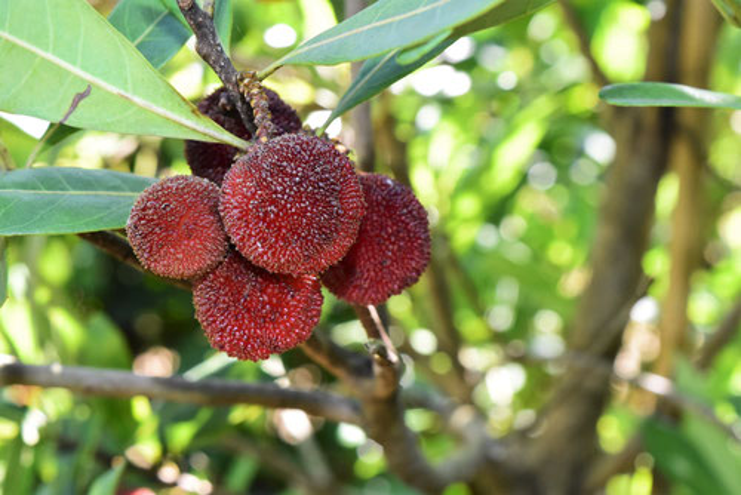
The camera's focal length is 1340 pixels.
depth check: the spot at (218, 160) vs the spot at (452, 0), which is farther
=> the spot at (218, 160)
Report the point-to-point distance between the spot at (393, 208) and the cluster of fruit at pixel (277, 231). In centimetres, please.
=> 3.2 cm
Guess how far the red fruit at pixel (292, 205) is from the lens. In centimetres, please.
=> 23.3 cm
How far is it from the spot at (452, 0) over to the red fruit at pixel (292, 205), in centimetres?
=> 4.7 cm
